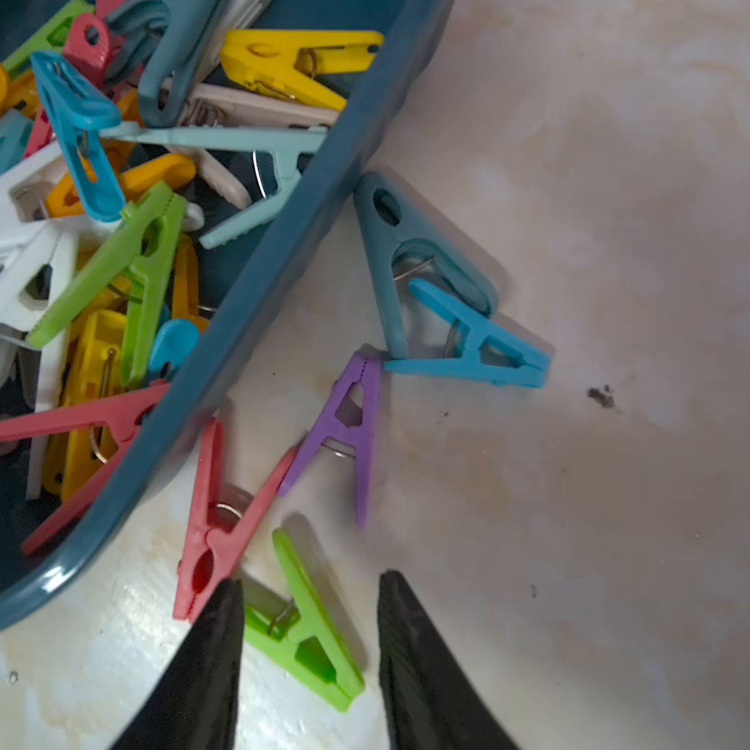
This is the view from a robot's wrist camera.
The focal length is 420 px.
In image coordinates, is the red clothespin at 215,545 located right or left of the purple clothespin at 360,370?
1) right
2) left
2

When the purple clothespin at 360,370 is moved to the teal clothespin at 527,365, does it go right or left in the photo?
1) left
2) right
2

